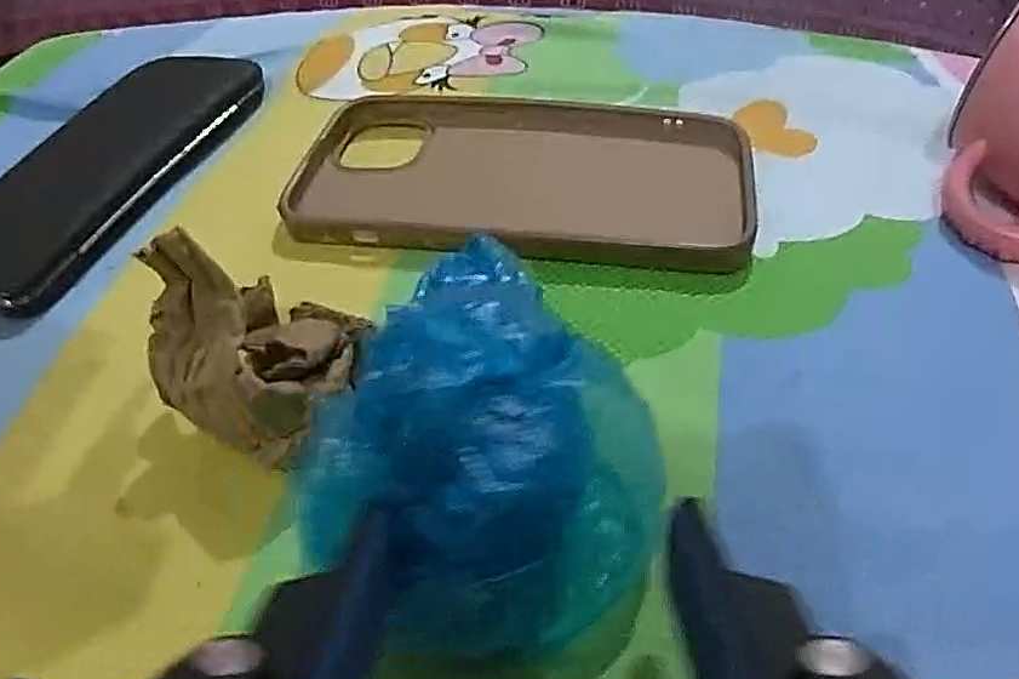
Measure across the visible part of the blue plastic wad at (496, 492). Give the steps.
Actual span ≈ 6.3 cm
Edge pixels: (359, 359), (615, 607)
Apparent span = √((615 − 359)² + (607 − 359)²) = 356 px
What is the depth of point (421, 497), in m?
0.114
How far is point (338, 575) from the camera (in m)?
0.094
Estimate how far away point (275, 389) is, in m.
0.148
